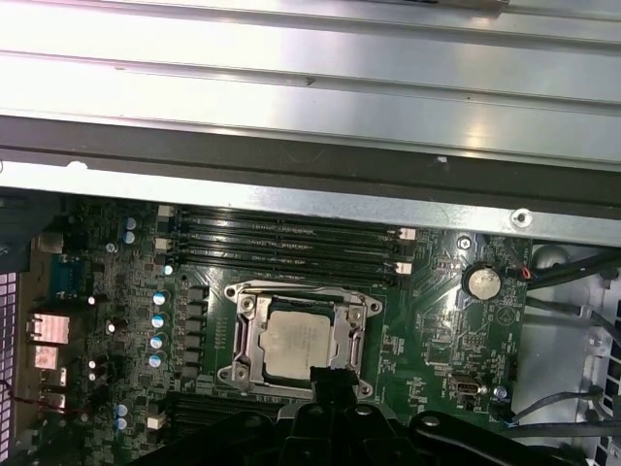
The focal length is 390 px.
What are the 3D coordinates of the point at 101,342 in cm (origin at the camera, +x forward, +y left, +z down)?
(26.1, 14.3, 7.2)

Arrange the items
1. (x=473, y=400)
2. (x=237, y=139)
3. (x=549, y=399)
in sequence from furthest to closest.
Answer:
(x=473, y=400)
(x=549, y=399)
(x=237, y=139)

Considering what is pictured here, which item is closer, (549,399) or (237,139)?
(237,139)

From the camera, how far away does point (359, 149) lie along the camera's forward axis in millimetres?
98

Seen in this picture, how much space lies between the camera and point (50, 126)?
10.0cm

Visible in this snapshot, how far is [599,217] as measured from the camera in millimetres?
97

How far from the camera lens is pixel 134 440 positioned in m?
0.264

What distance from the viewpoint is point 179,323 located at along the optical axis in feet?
0.844

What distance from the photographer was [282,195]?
100 millimetres

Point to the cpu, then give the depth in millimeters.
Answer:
[303,344], 247 millimeters

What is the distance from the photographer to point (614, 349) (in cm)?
25.2

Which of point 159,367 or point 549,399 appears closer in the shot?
point 549,399

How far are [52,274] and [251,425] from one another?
208mm

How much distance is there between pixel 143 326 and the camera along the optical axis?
0.259 metres

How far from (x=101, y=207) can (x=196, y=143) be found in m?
0.192

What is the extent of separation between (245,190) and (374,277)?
16.3cm

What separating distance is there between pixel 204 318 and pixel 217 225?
0.063 meters

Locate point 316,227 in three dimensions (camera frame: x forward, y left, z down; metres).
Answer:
(0.250, -0.004, -0.007)
